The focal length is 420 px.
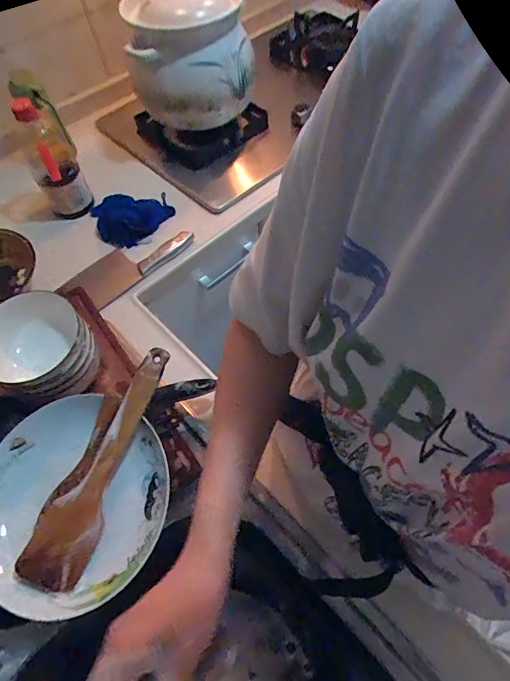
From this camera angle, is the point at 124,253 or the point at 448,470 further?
the point at 124,253

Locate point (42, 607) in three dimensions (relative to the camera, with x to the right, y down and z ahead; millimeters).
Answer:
(-219, 275, 449)

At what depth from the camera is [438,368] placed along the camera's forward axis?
0.222 meters

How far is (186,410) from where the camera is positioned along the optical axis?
63.5 cm

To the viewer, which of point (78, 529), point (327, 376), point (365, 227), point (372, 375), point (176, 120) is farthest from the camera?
point (176, 120)

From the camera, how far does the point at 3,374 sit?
0.530 m

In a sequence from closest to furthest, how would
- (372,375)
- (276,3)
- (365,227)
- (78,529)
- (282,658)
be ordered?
(365,227)
(372,375)
(78,529)
(282,658)
(276,3)

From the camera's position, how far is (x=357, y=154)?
0.737 ft

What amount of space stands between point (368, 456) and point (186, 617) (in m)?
0.171

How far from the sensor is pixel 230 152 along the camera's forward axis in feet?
2.932

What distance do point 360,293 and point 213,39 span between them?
736 mm

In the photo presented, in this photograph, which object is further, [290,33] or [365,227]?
[290,33]

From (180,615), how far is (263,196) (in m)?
0.714

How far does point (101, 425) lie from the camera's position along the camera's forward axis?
0.513 metres

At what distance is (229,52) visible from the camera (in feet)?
2.525

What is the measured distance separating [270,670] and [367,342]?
0.550 m

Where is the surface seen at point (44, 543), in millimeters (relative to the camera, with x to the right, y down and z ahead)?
(-232, 223, 475)

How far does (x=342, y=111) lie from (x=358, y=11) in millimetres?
1113

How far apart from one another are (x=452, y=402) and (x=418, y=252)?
8.2 centimetres

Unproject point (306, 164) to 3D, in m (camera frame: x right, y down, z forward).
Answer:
(0.034, -0.116, 0.271)

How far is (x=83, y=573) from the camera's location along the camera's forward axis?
0.474 metres

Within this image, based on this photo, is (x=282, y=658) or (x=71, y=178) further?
(x=71, y=178)

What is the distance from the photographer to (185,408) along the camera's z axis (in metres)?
0.634
